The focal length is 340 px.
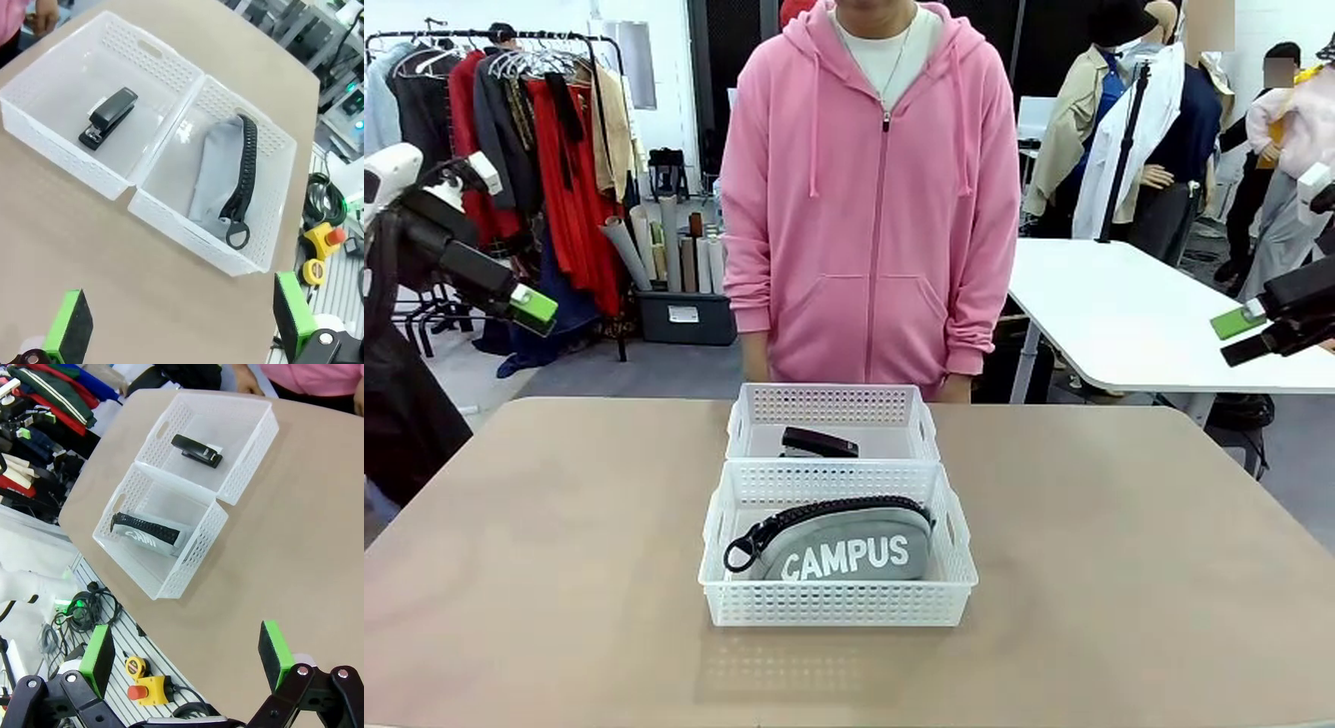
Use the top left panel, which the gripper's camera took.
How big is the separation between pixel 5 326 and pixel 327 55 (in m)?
2.512

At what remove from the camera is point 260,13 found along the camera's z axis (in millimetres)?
2316

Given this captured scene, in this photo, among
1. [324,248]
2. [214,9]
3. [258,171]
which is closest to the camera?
[258,171]

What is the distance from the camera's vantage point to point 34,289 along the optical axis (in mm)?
361

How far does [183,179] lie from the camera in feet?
1.773

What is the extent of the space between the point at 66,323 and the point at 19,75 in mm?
391

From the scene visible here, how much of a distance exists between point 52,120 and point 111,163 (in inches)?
4.46

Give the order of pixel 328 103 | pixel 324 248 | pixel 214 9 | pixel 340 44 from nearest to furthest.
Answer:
pixel 324 248 → pixel 214 9 → pixel 340 44 → pixel 328 103

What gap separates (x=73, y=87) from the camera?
525mm

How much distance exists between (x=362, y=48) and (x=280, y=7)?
1.602m

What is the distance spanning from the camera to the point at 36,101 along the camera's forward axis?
47.8 centimetres

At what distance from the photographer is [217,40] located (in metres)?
0.806

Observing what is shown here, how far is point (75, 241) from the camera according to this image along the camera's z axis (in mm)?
414

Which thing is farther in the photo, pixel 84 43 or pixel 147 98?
pixel 147 98

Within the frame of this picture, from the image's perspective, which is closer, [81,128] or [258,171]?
[81,128]

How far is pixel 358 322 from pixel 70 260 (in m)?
0.785

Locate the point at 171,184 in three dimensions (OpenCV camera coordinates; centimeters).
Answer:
(-1.6, 0.4, 52.6)

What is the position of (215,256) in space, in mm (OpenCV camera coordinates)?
(46, 102, 458)

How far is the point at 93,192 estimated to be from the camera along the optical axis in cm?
45.9

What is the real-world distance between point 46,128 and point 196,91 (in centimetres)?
26.5

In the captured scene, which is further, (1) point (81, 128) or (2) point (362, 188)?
(2) point (362, 188)

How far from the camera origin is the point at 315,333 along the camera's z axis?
92 millimetres

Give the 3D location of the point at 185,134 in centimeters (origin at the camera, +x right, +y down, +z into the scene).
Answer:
(0.6, -8.3, 59.0)
